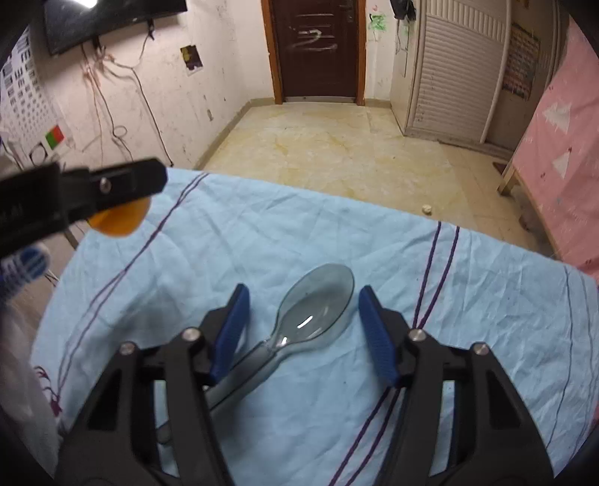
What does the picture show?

A gripper's open jaws are around a translucent grey spoon on a blue cloth, in a room with a tiled floor and a dark brown door at the back.

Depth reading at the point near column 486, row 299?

11.1 centimetres

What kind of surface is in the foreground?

A light blue cloth with dark purple lines

